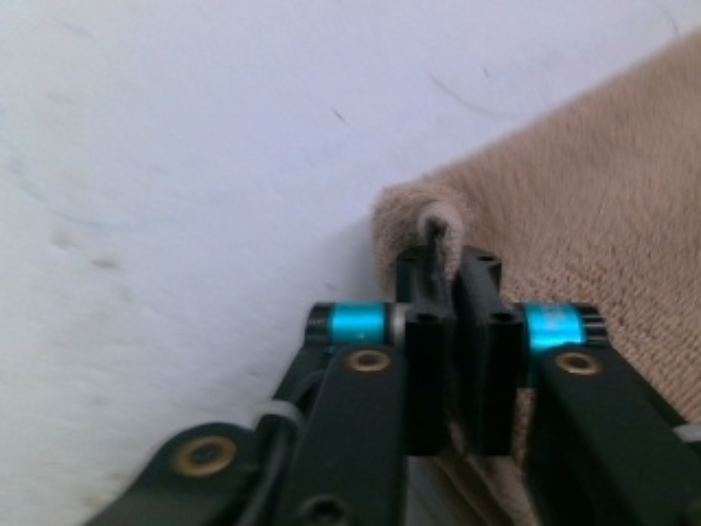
distance from camera to the point at (272, 233)?
13.3 centimeters

Give an estimate of the distance between the point at (454, 79) and the point at (14, 294).
15.3 centimeters

Is the point at (14, 294) less than 30 centimeters away from where the picture was taken? Reply YES or NO.
YES

What's the length of the vector from the point at (101, 485) to the point at (456, 435)?
7.1 centimeters

The point at (209, 215) or the point at (101, 485): which one is nearer the camera?
the point at (101, 485)

which of the point at (75, 391) and the point at (456, 435) does the camera see from farther away
the point at (75, 391)

Could you estimate how far the point at (454, 79) is from the camera?
17.7 centimeters

how far away is the point at (272, 233) from the point at (75, 391)
5.8 centimeters

